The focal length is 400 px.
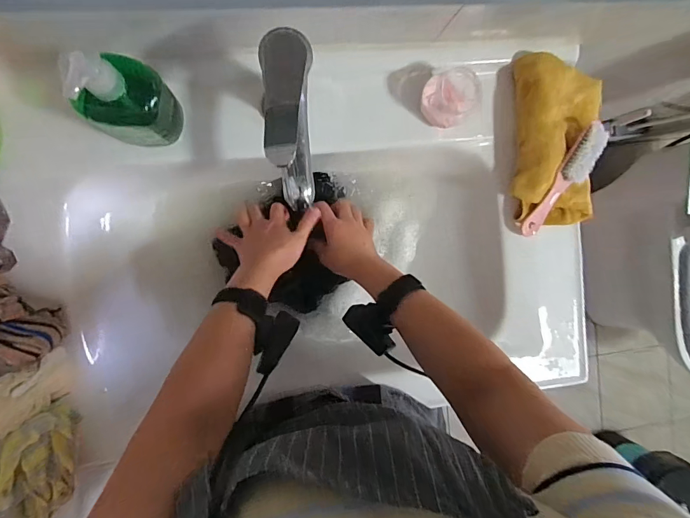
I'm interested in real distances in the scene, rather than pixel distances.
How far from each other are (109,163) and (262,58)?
11.48 inches

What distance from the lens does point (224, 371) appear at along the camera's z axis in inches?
14.77

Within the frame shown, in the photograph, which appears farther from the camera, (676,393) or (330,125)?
(676,393)

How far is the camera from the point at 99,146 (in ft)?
1.603

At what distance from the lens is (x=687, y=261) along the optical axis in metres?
1.060

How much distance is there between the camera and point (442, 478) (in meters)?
0.244

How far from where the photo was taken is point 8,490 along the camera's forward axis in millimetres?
411

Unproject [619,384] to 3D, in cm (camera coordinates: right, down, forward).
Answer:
(101.2, 46.3, 150.6)

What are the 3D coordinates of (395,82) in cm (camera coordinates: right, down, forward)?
(6.5, -23.1, 52.4)

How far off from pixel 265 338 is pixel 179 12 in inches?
14.47

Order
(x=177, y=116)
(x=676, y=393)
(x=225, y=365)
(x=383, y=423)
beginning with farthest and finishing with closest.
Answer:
(x=676, y=393), (x=177, y=116), (x=225, y=365), (x=383, y=423)

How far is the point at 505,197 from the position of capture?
1.812 feet

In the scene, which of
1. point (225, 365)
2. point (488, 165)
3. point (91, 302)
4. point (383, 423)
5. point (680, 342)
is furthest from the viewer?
point (680, 342)

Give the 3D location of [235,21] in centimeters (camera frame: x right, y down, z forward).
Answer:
(-12.3, -26.7, 44.4)

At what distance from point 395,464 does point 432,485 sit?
2.5 cm

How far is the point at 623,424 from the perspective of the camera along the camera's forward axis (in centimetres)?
150.7

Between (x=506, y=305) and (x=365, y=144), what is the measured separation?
12.13 inches

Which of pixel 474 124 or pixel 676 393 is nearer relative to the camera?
pixel 474 124

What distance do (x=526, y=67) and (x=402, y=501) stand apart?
52.0 cm

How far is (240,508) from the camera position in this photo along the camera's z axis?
224 mm

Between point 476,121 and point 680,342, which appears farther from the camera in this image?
point 680,342

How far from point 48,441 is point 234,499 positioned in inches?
12.57

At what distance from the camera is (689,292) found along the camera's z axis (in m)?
1.072
